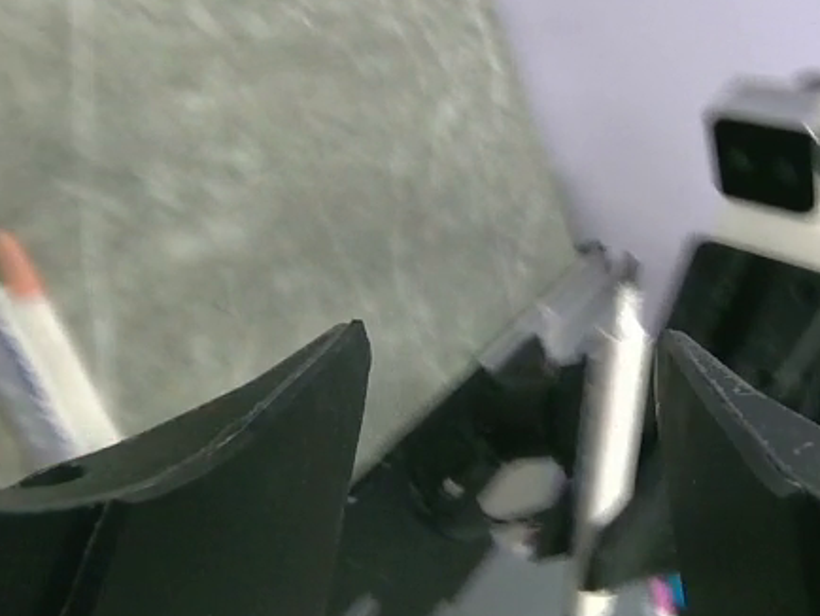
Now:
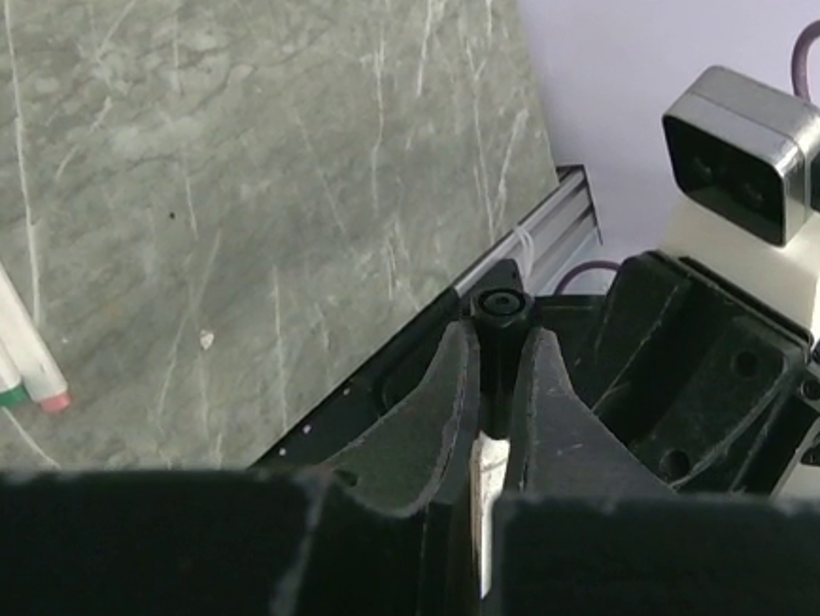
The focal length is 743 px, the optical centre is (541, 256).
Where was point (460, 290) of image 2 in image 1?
[483, 360]
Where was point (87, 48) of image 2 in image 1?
[145, 172]
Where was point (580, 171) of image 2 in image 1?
[596, 245]
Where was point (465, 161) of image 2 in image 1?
[484, 246]
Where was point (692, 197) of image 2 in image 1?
moved
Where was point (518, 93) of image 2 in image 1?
[532, 181]
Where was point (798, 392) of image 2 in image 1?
moved
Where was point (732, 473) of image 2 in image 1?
moved
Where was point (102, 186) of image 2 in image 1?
[160, 286]
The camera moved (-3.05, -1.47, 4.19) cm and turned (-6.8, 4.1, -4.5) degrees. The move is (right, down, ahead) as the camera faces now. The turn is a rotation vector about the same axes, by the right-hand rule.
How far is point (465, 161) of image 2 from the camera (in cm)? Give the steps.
Same point in image 1: (484, 246)
Lens distortion: small
With the camera's turn undone = (484, 246) rotated by (6.8, -4.1, 4.5) degrees = (434, 150)
Shift in x = 434 - 465 = -31 px
Pixels from centre = 434 - 541 = -107 px
Depth = (focal length · move right - pixels from centre · move ahead) / shift = (743 · (-3.05) - (-107) · 4.19) / (-31) = (-2266.15 - (-448.33)) / (-31) = -1817.82 / (-31) = 58.6 cm
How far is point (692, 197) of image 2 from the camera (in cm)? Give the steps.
Same point in image 1: it moved, so can't triangulate
Estimated depth ≈ 23.6 cm
